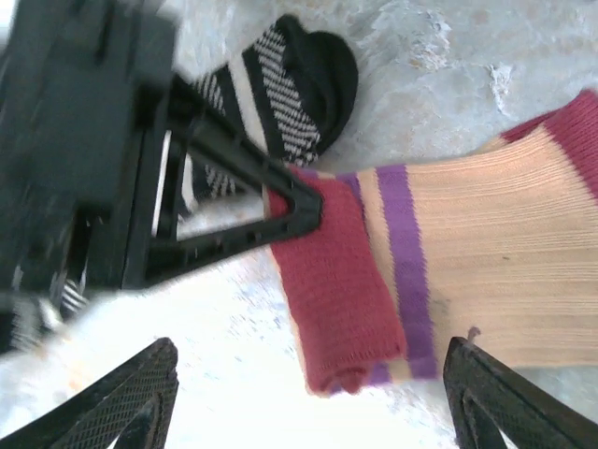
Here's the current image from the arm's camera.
[request] Scanning the camera image from right to left, does the tan sock @ (x=494, y=253) show up later than the gripper?
[reply] no
[request] An arm moving in from the image's left side grabs the first object it reaches horizontally. Which is it, the cuff @ (x=332, y=282) or the tan sock @ (x=494, y=253)?
[reply] the cuff
